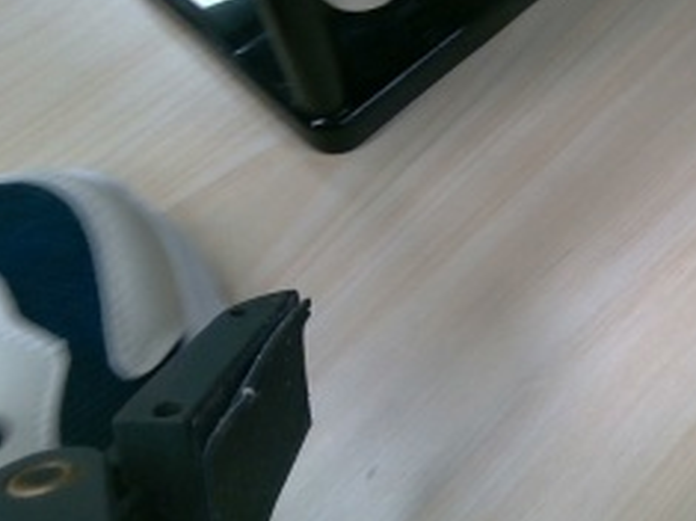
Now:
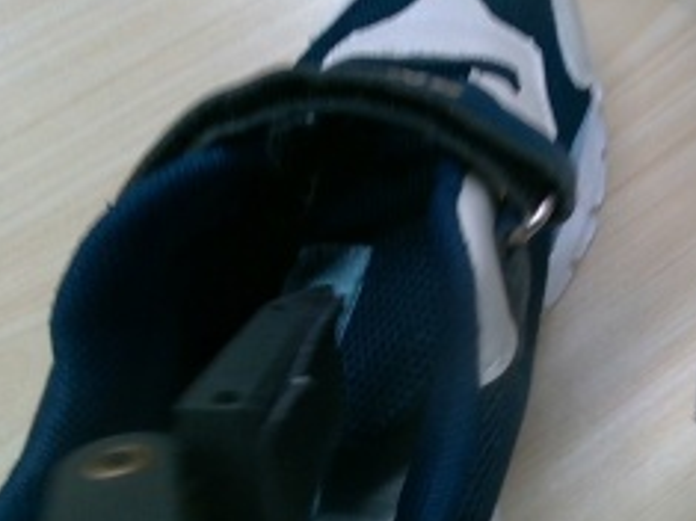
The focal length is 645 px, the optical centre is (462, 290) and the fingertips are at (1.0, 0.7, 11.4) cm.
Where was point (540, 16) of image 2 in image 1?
[82, 299]
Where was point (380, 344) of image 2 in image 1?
out of view
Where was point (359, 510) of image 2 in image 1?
out of view
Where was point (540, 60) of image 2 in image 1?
[62, 370]
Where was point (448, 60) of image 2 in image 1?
out of view
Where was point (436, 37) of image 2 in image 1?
out of view
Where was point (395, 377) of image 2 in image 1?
out of view
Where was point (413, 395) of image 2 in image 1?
out of view
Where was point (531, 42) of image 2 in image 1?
[57, 343]
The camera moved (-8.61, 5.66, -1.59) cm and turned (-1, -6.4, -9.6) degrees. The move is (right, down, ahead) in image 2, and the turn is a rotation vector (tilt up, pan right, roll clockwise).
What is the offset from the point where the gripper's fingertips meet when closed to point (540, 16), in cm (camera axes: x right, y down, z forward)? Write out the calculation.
In image 1: (82, 299)
Lens distortion: small
With the camera's turn undone = (82, 299) rotated by (1, 6.4, 9.6) degrees = (177, 233)
Shift in x = 177 - 540 = -363 px
Pixels from centre = 177 - 462 = -285 px
Depth = (focal length × move right - pixels from centre × move ahead) / shift = (645 × (-8.61) - (-285) × (-1.59)) / (-363) = (-5553.45 - 453.15) / (-363) = -6006.6 / (-363) = 16.5 cm
Right of the camera = (x - centre x) × depth / focal length = (540 - 462) × 16.5 / 645 = 2.0 cm
Down from the camera = (y - centre y) × depth / focal length = (16 - 290) × 16.5 / 645 = -7.0 cm
Offset = (right, down, depth) - fingertips = (2.0, -7.0, 16.5) - (1.0, 0.7, 11.4) = (1.0, -7.7, 5.1) cm
Between the fingers? no
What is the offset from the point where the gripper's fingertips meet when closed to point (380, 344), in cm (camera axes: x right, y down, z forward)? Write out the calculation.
In image 1: out of view, so can't triangulate
Depth ≈ 12.4 cm
Right of the camera = (x - centre x) × depth / focal length = (380 - 462) × 12.4 / 645 = -1.6 cm
Down from the camera = (y - centre y) × depth / focal length = (344 - 290) × 12.4 / 645 = 1.0 cm
Offset = (right, down, depth) - fingertips = (-1.6, 1.0, 12.4) - (1.0, 0.7, 11.4) = (-2.6, 0.3, 1.0) cm
Between the fingers? maybe
